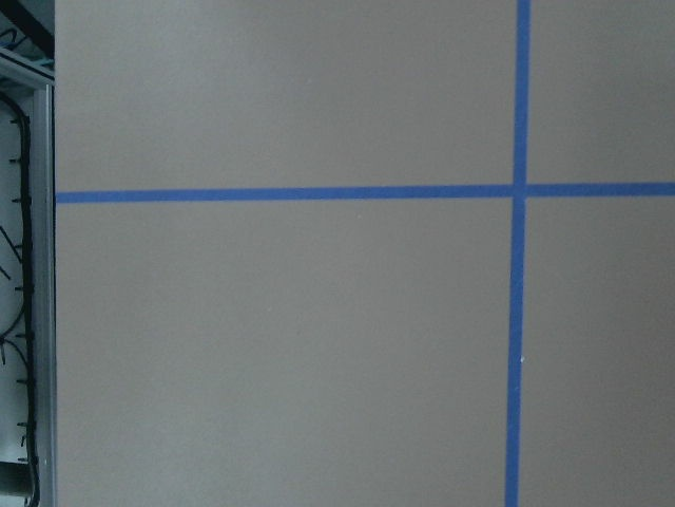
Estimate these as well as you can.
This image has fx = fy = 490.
What's the distance between the surface at x=127, y=115 and the surface at x=647, y=242? [inches] Round it.
Answer:
I get 17 inches.
Estimate the camera's range to the surface at x=525, y=118. [inches] Round it.
Answer:
Roughly 15 inches.
From the camera, how far is the surface at x=636, y=409? [inches] Round it.
Answer:
I'd estimate 15 inches.
Let me know the depth of the surface at x=127, y=115. [inches] Round it.
Answer:
That's 17 inches.
What's the camera depth reading for the surface at x=184, y=181? [inches] Round it.
Answer:
I'd say 16 inches.
